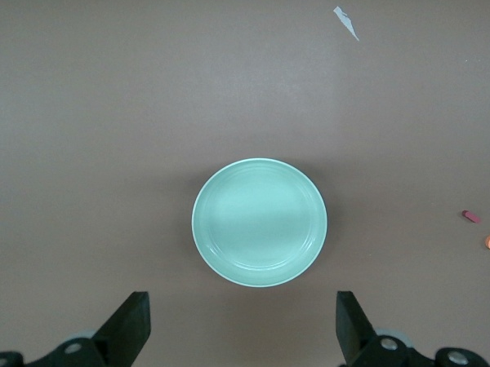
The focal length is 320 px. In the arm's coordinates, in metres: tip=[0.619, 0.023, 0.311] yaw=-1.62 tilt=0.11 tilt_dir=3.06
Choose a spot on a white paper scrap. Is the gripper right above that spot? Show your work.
White paper scrap: at (338, 11)
Going straight down, the gripper lands at: (257, 178)
Gap right in the image ≈ 0.118 m
Gap up in the image ≈ 0.232 m
Image right, in the arm's axes = (cos(yaw), sin(yaw)) = (cos(-1.62), sin(-1.62)) = (-0.049, -0.999)
Image up, in the arm's axes = (-sin(yaw), cos(yaw)) = (0.999, -0.049)
Move = gap right × image right + gap up × image up = 0.118 × (-0.049, -0.999) + 0.232 × (0.999, -0.049) = (0.226, -0.129) m
Goal = tip + move = (0.619, 0.023) + (0.226, -0.129) = (0.845, -0.106) m
Distance to move = √(0.226² + (-0.129)²) = 0.260 m
Lined up (within 0.02 m)? 0.260 ≥ 0.02, so no
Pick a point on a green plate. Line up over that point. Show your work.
Green plate: at (260, 212)
Going straight down, the gripper lands at: (257, 178)
Gap right in the image ≈ 0.003 m
Gap up in the image ≈ -0.053 m
Image right, in the arm's axes = (cos(yaw), sin(yaw)) = (cos(-1.62), sin(-1.62)) = (-0.049, -0.999)
Image up, in the arm's axes = (-sin(yaw), cos(yaw)) = (0.999, -0.049)
Move = gap right × image right + gap up × image up = 0.003 × (-0.049, -0.999) + (-0.053) × (0.999, -0.049) = (-0.053, 0.000) m
Goal = tip + move = (0.619, 0.023) + (-0.053, 0.000) = (0.566, 0.023) m
Distance to move = √((-0.053)² + 0.000²) = 0.053 m
Lined up before moving (within 0.02 m)? 0.053 ≥ 0.02, so no
